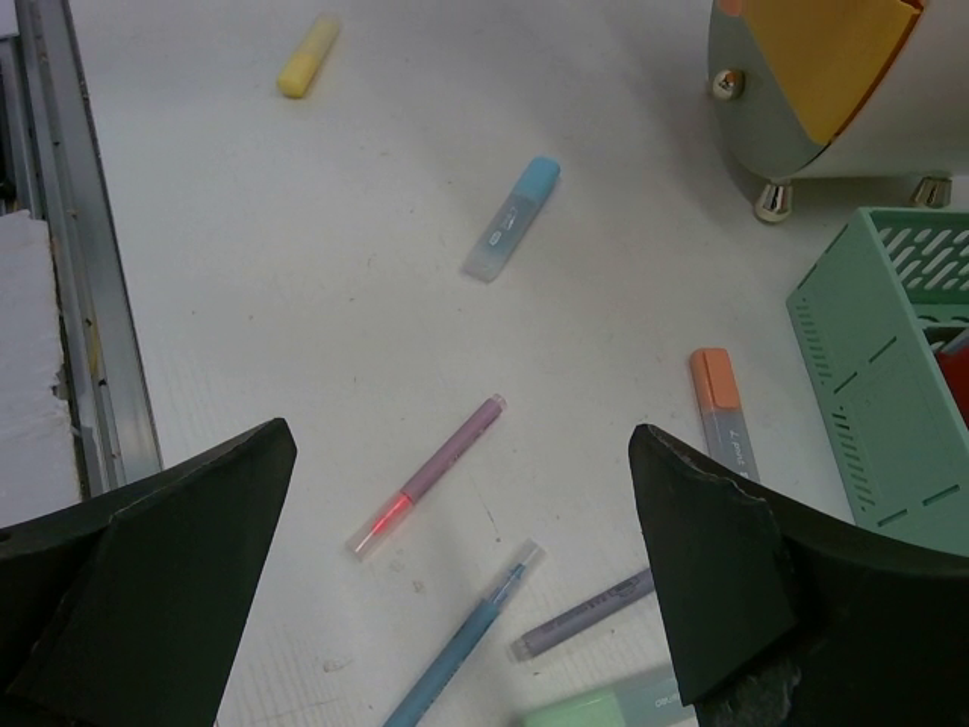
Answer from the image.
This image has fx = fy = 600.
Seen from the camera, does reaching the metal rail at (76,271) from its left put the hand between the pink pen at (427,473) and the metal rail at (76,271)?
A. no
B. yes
A
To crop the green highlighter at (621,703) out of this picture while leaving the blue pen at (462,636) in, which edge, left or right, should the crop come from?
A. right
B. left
A
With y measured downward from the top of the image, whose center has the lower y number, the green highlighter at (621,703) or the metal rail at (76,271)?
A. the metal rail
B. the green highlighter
A
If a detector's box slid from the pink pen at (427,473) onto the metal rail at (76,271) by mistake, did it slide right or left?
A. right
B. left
B
